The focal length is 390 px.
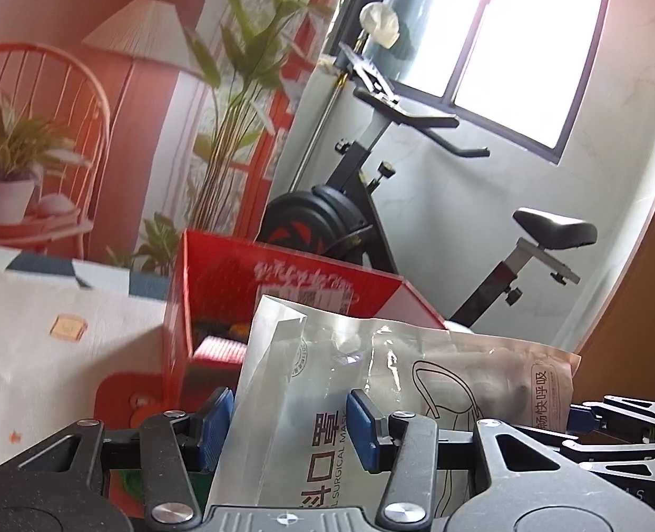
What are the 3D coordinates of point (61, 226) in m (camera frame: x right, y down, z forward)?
(-0.525, -0.092, 0.655)

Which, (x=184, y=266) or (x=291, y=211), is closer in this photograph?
(x=184, y=266)

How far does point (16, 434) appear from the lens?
0.750 feet

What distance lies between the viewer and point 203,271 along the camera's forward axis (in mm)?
444

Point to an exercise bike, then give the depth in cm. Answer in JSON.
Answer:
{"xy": [349, 212], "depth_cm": 124.5}

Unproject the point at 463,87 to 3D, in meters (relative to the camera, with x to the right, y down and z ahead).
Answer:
(0.567, -0.733, 1.429)

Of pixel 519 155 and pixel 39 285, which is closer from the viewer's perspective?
pixel 39 285

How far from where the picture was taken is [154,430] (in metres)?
0.084

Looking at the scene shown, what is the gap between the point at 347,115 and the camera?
60.15 inches

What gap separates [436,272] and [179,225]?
892mm

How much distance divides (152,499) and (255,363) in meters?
0.088

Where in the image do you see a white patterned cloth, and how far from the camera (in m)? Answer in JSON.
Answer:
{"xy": [6, 359], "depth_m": 0.289}

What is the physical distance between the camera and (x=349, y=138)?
1517 millimetres

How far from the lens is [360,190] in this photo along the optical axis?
4.033 ft

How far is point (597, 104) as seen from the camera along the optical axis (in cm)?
101.1

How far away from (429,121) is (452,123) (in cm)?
5.6

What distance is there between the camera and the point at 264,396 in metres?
0.139

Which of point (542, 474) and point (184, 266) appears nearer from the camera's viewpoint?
point (542, 474)

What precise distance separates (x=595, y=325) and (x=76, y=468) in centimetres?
79.4

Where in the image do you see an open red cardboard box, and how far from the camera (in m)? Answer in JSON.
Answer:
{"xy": [296, 275], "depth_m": 0.487}

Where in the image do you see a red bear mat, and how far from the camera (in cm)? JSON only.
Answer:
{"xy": [127, 396], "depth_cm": 33.1}
